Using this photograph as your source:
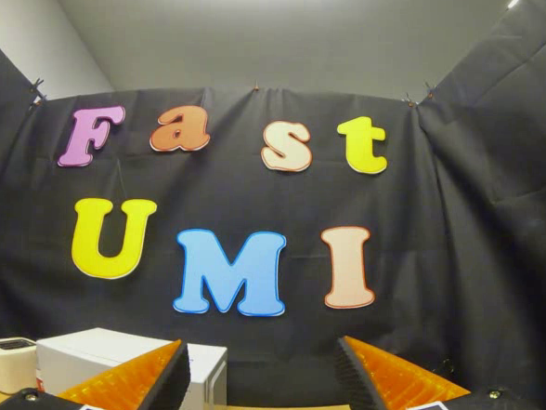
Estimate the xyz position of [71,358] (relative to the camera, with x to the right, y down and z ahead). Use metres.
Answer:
(-0.428, 0.364, 0.441)

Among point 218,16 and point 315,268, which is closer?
point 315,268

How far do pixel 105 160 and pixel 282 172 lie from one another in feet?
2.199

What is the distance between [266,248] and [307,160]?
38.2 centimetres

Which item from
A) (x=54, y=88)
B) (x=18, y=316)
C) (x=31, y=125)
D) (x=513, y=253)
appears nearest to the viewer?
(x=513, y=253)

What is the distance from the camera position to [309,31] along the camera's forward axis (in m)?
1.926

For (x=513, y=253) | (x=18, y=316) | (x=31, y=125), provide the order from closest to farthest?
(x=513, y=253), (x=18, y=316), (x=31, y=125)

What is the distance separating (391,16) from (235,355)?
2.486 meters

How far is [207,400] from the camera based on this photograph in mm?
451

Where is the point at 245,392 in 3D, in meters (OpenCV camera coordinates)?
(-0.077, 0.639, 0.726)

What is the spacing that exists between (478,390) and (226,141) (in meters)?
1.245

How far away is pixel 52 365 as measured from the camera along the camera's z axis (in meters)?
0.430

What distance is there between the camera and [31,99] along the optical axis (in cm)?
103.7

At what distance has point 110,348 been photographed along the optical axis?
1.848 feet

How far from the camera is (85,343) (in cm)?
55.2

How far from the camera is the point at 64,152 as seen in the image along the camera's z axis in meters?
0.986

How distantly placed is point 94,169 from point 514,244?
54.90 inches

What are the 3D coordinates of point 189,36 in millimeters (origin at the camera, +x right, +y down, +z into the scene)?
(-662, -1581, 2014)

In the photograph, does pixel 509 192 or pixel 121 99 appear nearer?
pixel 509 192

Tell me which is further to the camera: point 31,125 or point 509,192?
point 31,125

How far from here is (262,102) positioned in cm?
113.0

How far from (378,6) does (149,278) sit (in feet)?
7.694

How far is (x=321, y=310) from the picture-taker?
2.764 feet
